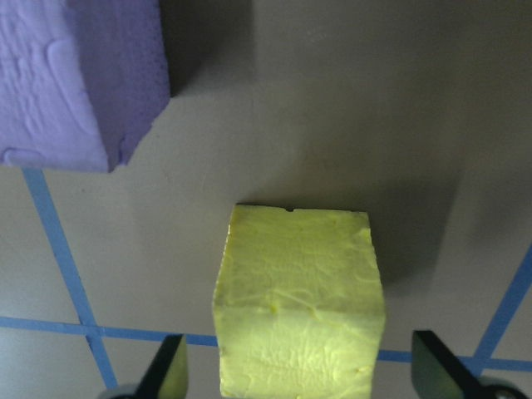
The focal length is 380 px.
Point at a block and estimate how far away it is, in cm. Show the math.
Location: (298, 305)
Edges: (214, 302), (383, 302)
Apparent size = 383 − 214 = 169 px
Actual size ≈ 5.9 cm
Distance from the camera = focal length × actual size ÷ apparent size = 380 × 5.9 ÷ 169 = 13.3 cm
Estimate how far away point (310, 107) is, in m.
0.153
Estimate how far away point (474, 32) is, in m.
0.133
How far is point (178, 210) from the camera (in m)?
0.187
